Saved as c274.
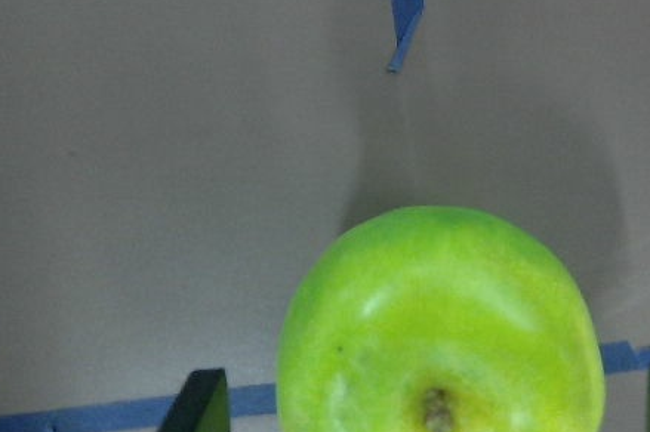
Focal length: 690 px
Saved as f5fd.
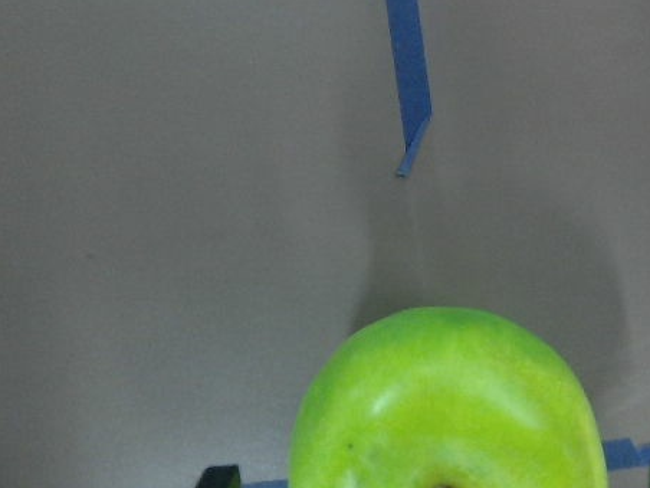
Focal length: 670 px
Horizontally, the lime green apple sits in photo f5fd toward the right.
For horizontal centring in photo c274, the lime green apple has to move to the left.
